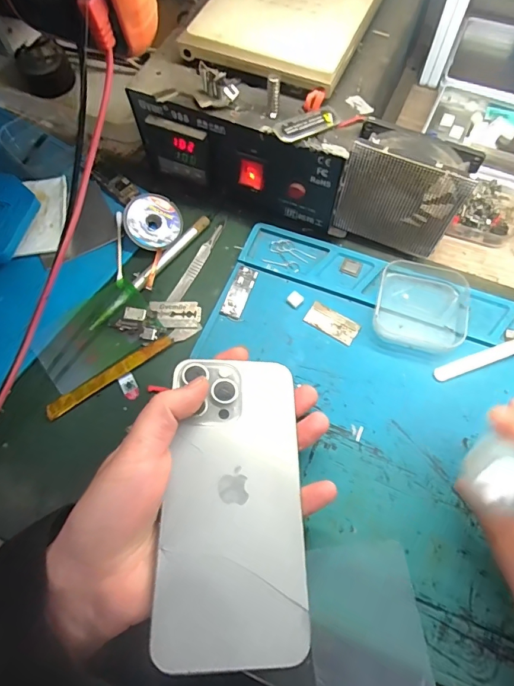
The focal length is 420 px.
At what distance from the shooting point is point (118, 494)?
20.2 cm

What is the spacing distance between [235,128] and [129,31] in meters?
0.084

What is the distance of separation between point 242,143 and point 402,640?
304 millimetres

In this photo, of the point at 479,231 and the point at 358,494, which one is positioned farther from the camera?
the point at 479,231

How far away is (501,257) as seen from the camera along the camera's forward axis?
1.106 ft

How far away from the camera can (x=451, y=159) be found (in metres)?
0.267

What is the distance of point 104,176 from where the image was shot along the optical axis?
0.367 meters

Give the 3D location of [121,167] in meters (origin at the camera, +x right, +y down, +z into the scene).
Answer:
(-0.123, -0.160, 0.382)

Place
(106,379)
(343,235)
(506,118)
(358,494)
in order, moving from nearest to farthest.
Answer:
(358,494)
(106,379)
(343,235)
(506,118)

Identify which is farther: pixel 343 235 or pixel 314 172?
pixel 343 235

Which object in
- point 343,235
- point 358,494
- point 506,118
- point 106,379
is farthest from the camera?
point 506,118

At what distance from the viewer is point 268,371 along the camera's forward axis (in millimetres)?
271

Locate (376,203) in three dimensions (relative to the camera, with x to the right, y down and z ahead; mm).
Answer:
(86, -100, 301)

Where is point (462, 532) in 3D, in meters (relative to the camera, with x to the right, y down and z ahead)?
(0.124, 0.115, 0.255)

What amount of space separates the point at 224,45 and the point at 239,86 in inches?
0.98

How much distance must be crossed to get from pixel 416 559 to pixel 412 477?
1.85 inches

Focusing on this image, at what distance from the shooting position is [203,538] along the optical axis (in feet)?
0.711

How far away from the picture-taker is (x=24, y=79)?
1.228 ft

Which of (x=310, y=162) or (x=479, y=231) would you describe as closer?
(x=310, y=162)

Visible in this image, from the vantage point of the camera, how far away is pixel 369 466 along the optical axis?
0.272m

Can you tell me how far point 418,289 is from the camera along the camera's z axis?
12.44 inches

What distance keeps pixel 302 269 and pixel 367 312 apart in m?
0.061
